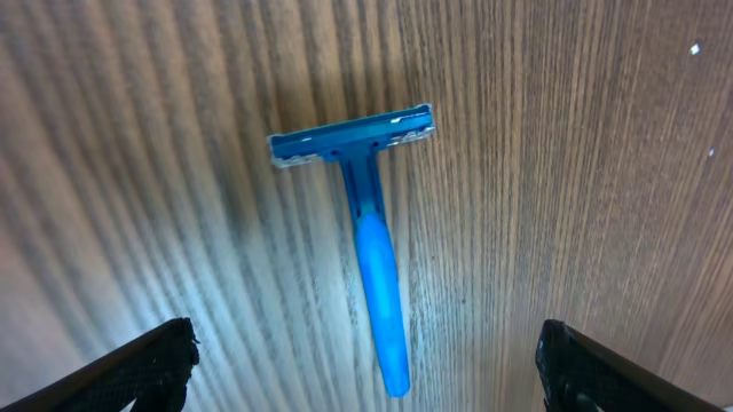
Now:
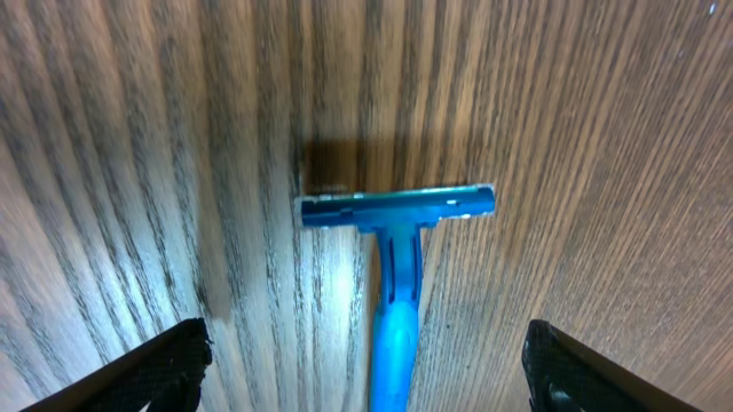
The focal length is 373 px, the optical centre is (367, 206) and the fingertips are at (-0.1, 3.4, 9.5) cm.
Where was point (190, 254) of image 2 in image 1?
[194, 209]
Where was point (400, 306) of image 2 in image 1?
[367, 221]
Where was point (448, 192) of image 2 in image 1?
[392, 114]
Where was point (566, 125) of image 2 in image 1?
[488, 46]
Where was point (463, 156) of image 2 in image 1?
[404, 86]
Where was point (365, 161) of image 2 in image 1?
[322, 102]
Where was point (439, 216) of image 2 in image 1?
[388, 136]
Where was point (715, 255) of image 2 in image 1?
[672, 158]
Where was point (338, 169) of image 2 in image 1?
[301, 112]
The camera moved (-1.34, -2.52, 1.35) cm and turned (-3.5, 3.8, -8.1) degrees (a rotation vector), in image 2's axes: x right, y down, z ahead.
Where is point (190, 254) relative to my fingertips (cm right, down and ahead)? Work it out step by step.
Same point in image 1: (194, 209)
Lens distortion: small
Without the rotation = (194, 209) rotated by (3.5, -3.8, 8.1) degrees = (165, 159)
Disparity in y = 159 - 254 = -95 px
Pixels from centre = 159 - 206 = -47 px
Depth = (focal length × move down - pixels from centre × move ahead) / disparity = (373 × (-2.52) - (-47) × 1.35) / (-95) = (-939.96 - (-63.45)) / (-95) = -876.51 / (-95) = 9.2 cm
Right of the camera = (x - centre x) × depth / focal length = (190 - 367) × 9.2 / 373 = -4.4 cm
Down from the camera = (y - centre y) × depth / focal length = (254 - 206) × 9.2 / 373 = 1.2 cm
From the fingertips = (right, down, depth) - fingertips = (-4.4, 1.2, 9.2) - (-0.1, 3.4, 9.5) = (-4.3, -2.2, -0.3) cm
Between the fingers? no
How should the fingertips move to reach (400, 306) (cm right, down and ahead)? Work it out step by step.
Same point in image 1: (367, 221)
Lens distortion: small
Without the rotation = (367, 221) rotated by (3.5, -3.8, 8.1) degrees = (342, 196)
Disparity in y = 196 - 306 = -110 px
Pixels from centre = 196 - 206 = -10 px
Depth = (focal length × move down - pixels from centre × move ahead) / disparity = (373 × (-2.52) - (-10) × 1.35) / (-110) = (-939.96 - (-13.5)) / (-110) = -926.46 / (-110) = 8.4 cm
Right of the camera = (x - centre x) × depth / focal length = (400 - 367) × 8.4 / 373 = 0.7 cm
Down from the camera = (y - centre y) × depth / focal length = (306 - 206) × 8.4 / 373 = 2.3 cm
From the fingertips = (right, down, depth) - fingertips = (0.7, 2.3, 8.4) - (-0.1, 3.4, 9.5) = (0.8, -1.1, -1.1) cm
Between the fingers? maybe
